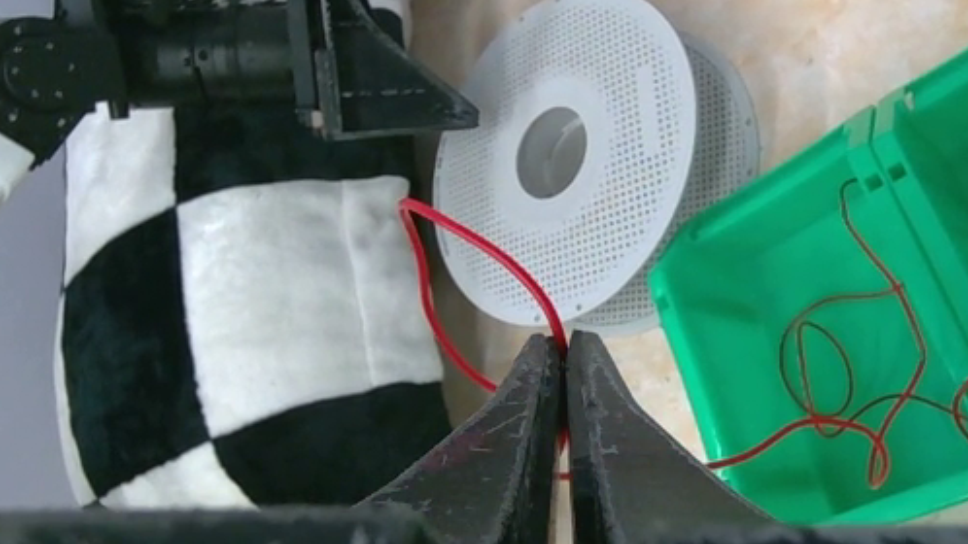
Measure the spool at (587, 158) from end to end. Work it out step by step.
Actual size: about 15.4 cm
Opposite edges: (520, 261), (673, 30)
Apparent size = sqrt((673 - 520)^2 + (261 - 30)^2) = 277 px
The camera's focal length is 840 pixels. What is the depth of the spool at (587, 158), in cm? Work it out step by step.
Distance = focal length * actual size / apparent size = 840 * 15.4 / 277 = 46.7 cm
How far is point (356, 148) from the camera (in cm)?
55.9
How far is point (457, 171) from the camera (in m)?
0.535
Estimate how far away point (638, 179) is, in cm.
43.9
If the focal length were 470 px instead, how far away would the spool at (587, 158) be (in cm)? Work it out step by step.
Distance = focal length * actual size / apparent size = 470 * 15.4 / 277 = 26.1 cm
